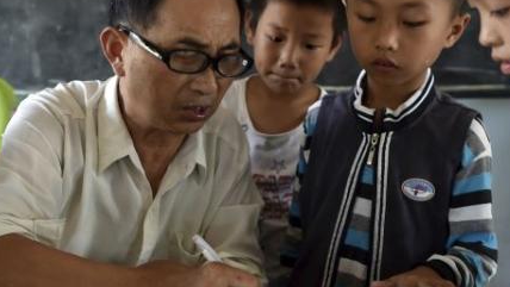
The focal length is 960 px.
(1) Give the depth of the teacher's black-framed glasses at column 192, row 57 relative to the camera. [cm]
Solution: Close to 102.6 centimeters.
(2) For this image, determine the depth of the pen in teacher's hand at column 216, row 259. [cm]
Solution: Close to 90.8 centimeters.
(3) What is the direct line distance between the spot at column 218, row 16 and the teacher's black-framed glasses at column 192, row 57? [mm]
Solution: Straight line: 53 millimeters.
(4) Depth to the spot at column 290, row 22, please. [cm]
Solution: I'd say 141.8 centimeters.
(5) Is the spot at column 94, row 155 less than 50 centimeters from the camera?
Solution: no
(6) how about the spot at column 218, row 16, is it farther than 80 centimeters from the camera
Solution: yes
